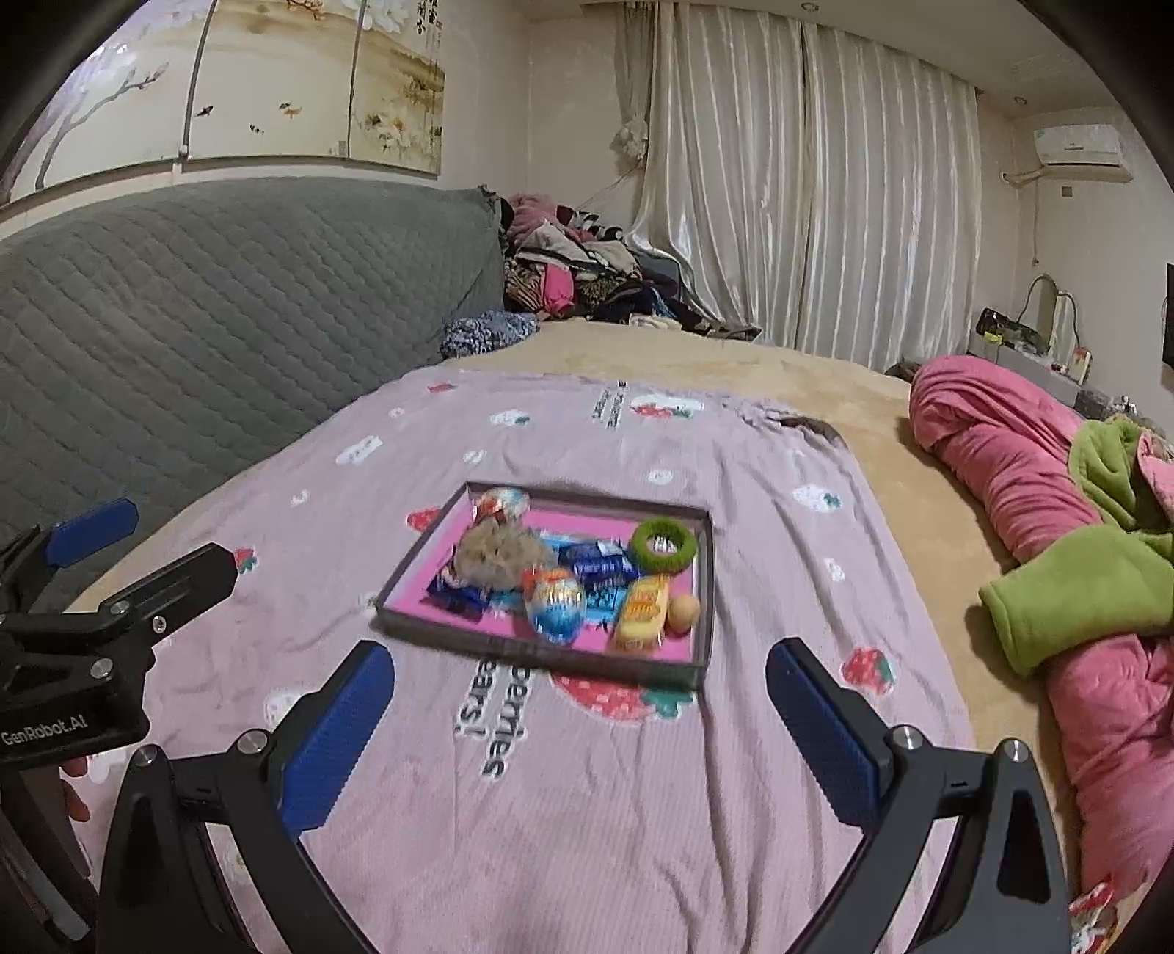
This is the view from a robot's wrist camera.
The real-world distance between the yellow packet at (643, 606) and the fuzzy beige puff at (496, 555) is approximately 14.2 centimetres.
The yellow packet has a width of 4.0 centimetres.
